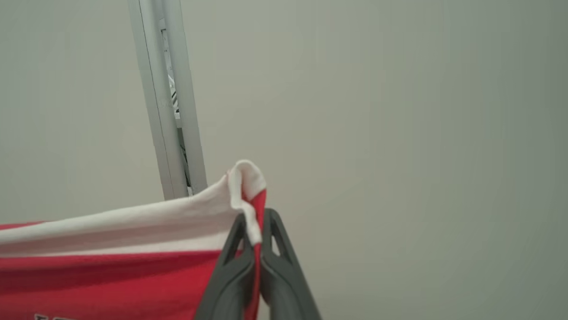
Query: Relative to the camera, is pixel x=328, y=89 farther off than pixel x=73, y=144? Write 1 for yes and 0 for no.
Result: 0
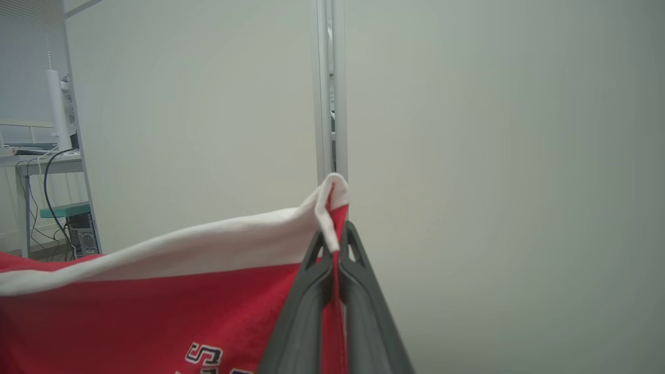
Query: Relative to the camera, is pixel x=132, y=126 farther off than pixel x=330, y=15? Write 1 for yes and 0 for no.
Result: 1
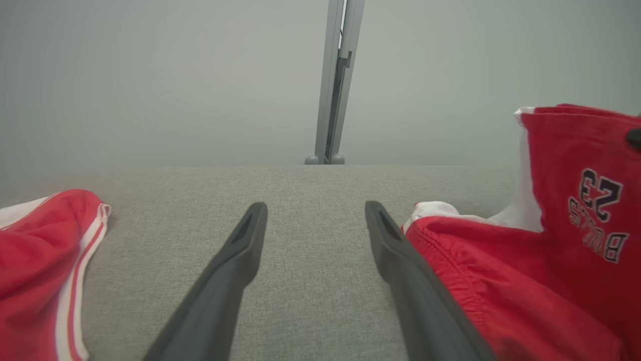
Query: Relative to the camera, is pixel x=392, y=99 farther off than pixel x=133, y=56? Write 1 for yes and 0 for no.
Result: 1
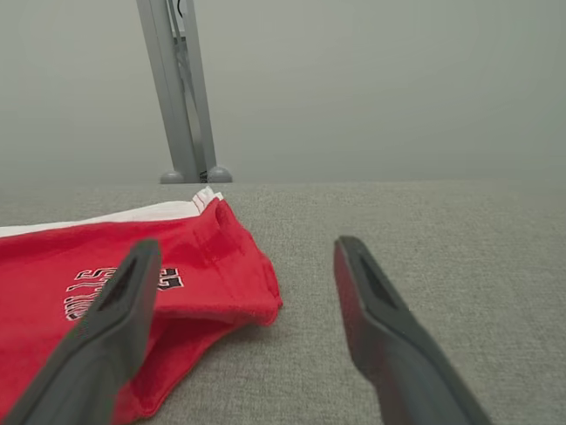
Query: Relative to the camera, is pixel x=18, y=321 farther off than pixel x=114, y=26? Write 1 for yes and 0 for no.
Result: 0
